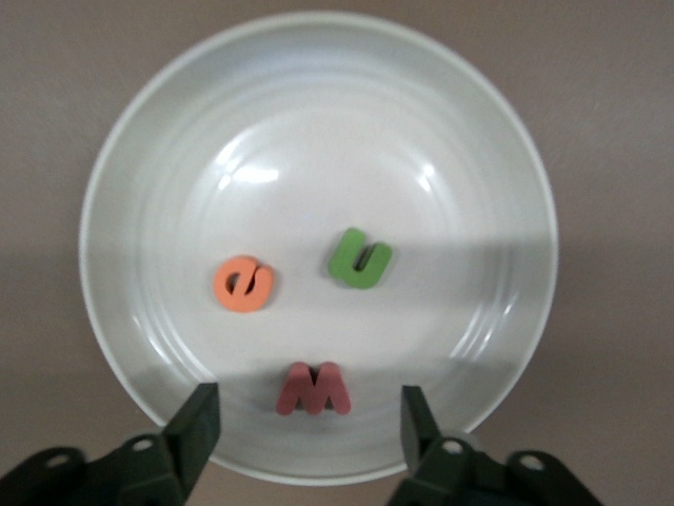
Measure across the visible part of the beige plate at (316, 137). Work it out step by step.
Actual span ≈ 19.7 cm
Edges: (110, 367), (523, 128)
Apparent span = √((523 - 110)² + (367 - 128)²) = 477 px
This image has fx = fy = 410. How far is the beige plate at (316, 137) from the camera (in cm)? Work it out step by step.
Distance = focal length · actual span / apparent span = 410 · 19.7 / 477 = 16.9 cm
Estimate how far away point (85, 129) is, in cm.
18.0
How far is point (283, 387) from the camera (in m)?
0.192
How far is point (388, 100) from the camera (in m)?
0.178
